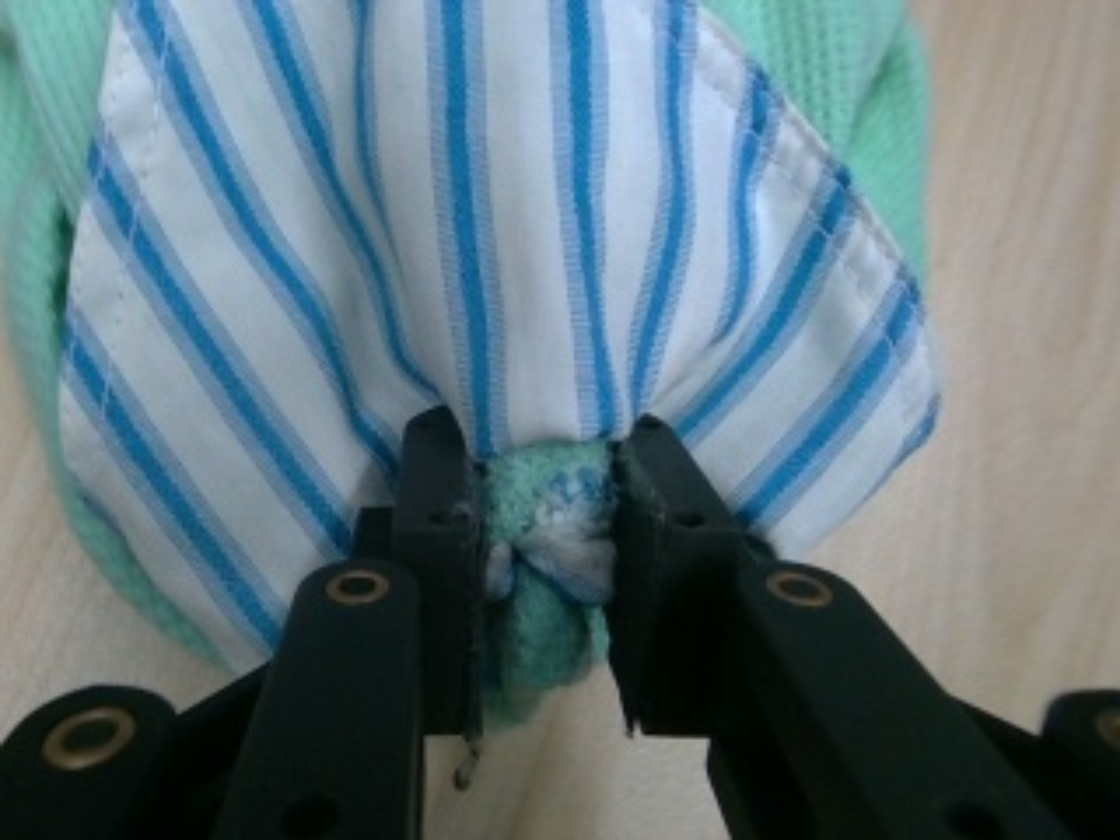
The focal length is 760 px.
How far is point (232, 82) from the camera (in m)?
0.09
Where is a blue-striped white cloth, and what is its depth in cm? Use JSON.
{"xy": [495, 208], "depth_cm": 8.4}
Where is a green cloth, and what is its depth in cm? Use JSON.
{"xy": [838, 50], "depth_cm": 10.7}
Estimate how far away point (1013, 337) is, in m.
0.14
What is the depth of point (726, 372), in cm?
9.8
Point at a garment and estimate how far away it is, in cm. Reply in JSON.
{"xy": [866, 85], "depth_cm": 12.1}
